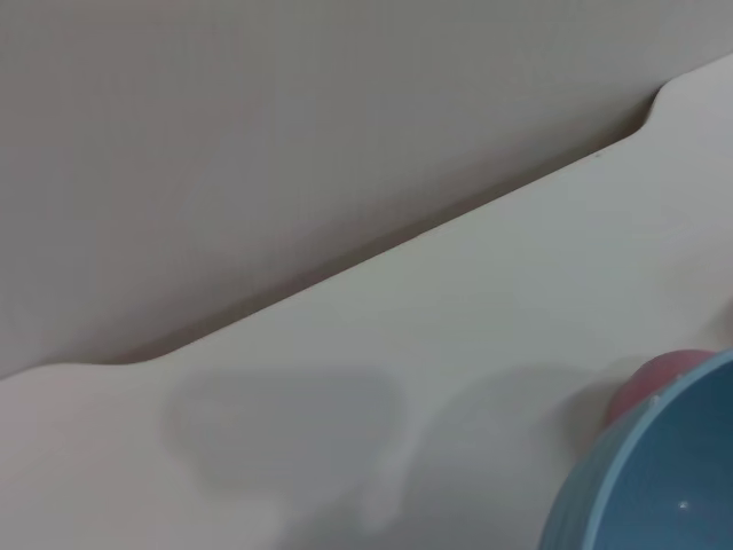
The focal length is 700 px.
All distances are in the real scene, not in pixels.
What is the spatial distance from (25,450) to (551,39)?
30.6cm

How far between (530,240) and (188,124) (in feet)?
0.64

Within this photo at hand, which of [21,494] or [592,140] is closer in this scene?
[21,494]

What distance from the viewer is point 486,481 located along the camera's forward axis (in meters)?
0.30

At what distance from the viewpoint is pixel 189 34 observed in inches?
9.15

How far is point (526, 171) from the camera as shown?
427 mm

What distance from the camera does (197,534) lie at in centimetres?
28.4

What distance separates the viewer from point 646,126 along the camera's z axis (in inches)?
16.70

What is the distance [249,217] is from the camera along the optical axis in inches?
12.68

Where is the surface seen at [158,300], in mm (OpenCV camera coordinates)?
(-95, 11, 332)

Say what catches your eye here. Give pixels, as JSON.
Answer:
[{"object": "bowl", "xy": [664, 481]}]

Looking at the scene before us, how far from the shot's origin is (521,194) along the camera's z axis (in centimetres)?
39.2

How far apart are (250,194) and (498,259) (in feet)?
0.45

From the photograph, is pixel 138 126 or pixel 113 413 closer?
pixel 138 126

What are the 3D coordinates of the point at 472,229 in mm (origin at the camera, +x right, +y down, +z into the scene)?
(61, -26, 377)

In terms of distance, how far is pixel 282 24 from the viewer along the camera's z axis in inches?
9.81

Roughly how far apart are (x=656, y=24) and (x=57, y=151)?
1.044ft

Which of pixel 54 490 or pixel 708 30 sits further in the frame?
pixel 708 30
